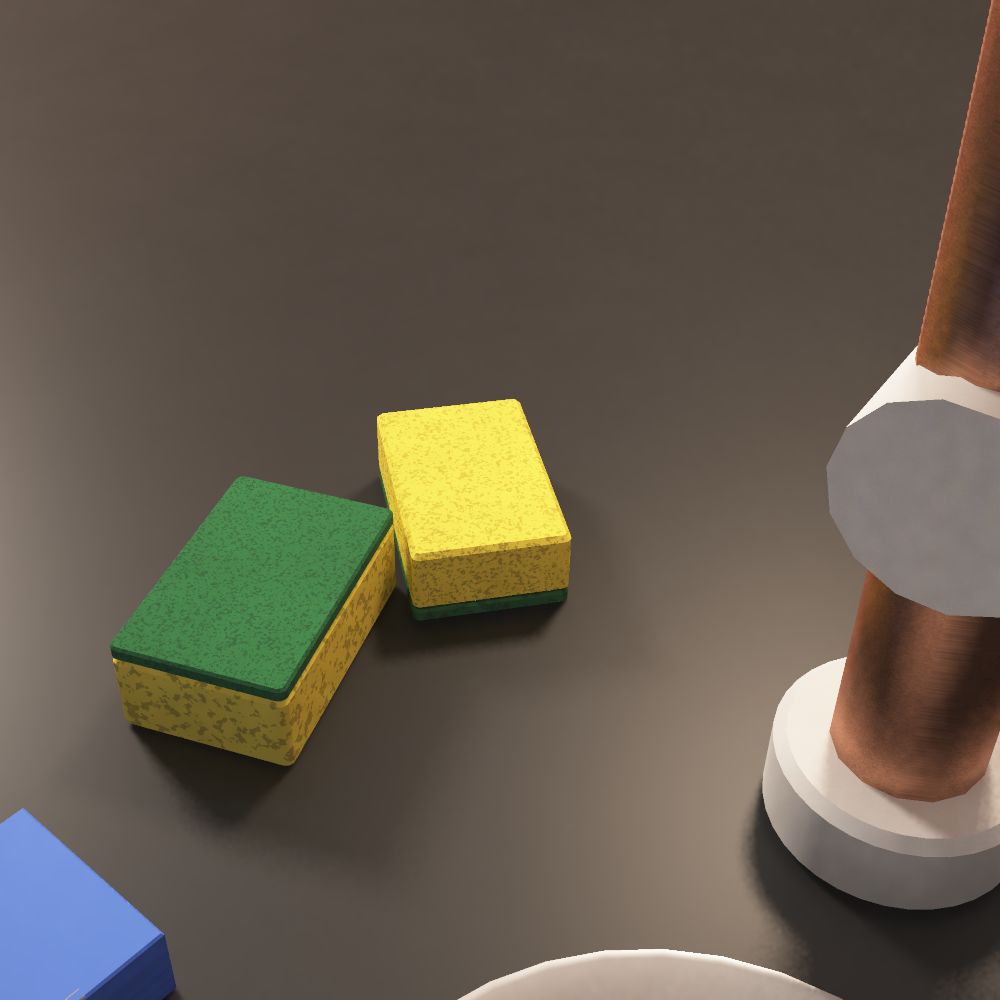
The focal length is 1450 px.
- estimated 3D distance, the sponge @ x=472, y=510 to pixel x=737, y=661: 11.8cm
- camera range to pixel x=549, y=293: 76.1cm
- distance between pixel x=200, y=521 and pixel x=549, y=293: 24.3cm
